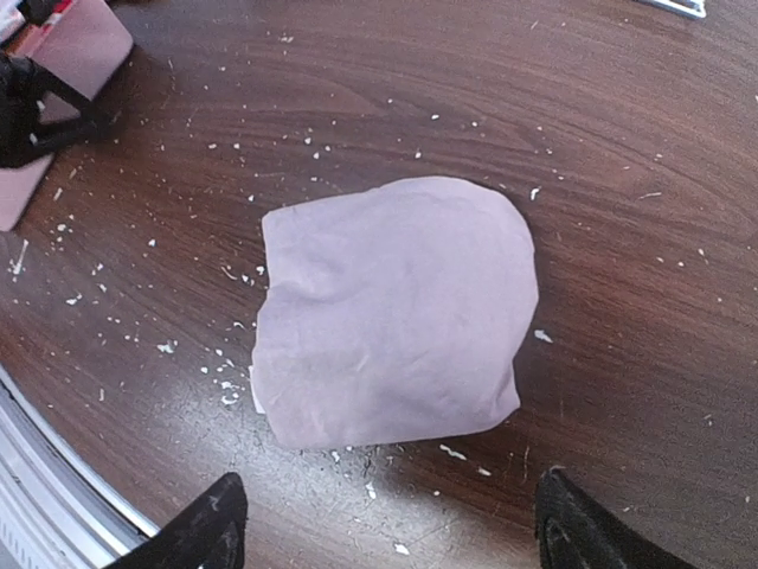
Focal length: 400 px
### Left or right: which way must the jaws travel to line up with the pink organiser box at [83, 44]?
left

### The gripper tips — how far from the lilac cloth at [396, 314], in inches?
2.8 in

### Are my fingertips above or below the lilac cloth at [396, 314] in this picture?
below

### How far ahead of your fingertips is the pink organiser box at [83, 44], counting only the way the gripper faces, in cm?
23.1 cm

